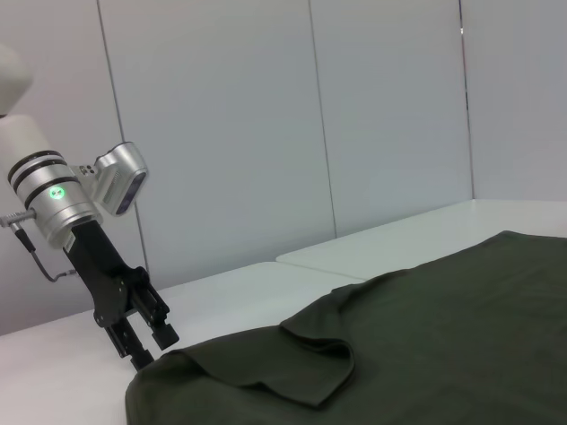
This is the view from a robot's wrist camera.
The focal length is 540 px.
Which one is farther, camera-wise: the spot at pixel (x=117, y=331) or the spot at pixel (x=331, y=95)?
The spot at pixel (x=331, y=95).
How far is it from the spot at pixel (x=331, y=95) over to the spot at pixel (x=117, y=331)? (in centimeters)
70.3 centimetres.
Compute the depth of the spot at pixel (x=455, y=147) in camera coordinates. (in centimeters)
129.7 centimetres.
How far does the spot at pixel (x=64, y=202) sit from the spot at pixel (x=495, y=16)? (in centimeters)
101.8 centimetres.
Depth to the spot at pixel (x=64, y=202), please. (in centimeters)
56.7 centimetres.
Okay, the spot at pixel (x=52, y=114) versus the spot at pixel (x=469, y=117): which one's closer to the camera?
The spot at pixel (x=52, y=114).
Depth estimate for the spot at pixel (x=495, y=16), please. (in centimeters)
119.1 centimetres.
